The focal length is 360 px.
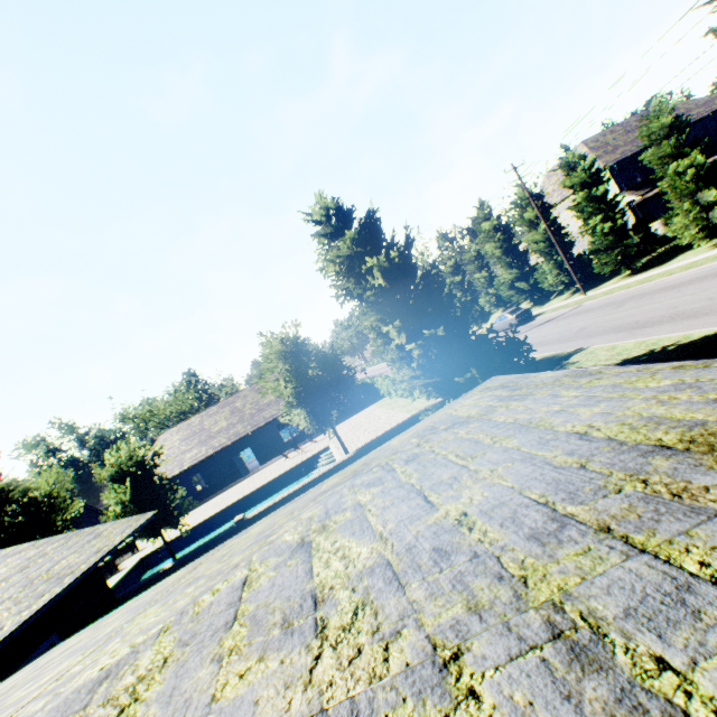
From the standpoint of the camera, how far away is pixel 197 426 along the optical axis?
37781 mm

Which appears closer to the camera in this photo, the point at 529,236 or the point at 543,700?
the point at 543,700

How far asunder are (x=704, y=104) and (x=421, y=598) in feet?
177

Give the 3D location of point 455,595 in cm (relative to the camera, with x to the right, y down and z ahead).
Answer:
(34, 83, 126)

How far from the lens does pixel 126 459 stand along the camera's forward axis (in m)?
16.1

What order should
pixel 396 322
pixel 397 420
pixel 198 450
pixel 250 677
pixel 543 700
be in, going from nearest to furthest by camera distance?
pixel 543 700, pixel 250 677, pixel 396 322, pixel 397 420, pixel 198 450

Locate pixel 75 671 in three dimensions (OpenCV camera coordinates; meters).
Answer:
(-1.50, 1.66, 1.90)

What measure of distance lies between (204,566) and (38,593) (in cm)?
545

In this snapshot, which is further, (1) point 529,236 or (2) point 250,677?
(1) point 529,236

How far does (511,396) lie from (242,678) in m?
3.93

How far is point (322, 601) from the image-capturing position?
148 centimetres

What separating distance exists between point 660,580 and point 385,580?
36.3 inches

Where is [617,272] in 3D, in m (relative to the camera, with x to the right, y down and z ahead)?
(21.18, -7.00, 29.28)

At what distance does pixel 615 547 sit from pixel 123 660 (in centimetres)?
201

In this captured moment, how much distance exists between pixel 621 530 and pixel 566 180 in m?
31.7

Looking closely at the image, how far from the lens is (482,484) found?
6.91 ft

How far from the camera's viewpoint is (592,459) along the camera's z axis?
77.2 inches

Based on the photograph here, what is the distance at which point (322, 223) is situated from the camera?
13.0 m

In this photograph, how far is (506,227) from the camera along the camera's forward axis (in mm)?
36719

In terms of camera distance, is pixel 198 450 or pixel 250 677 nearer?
pixel 250 677

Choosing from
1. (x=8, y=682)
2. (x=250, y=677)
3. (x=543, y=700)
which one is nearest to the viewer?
(x=543, y=700)

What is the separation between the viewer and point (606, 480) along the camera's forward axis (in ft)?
5.58

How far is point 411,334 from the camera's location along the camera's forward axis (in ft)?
41.1
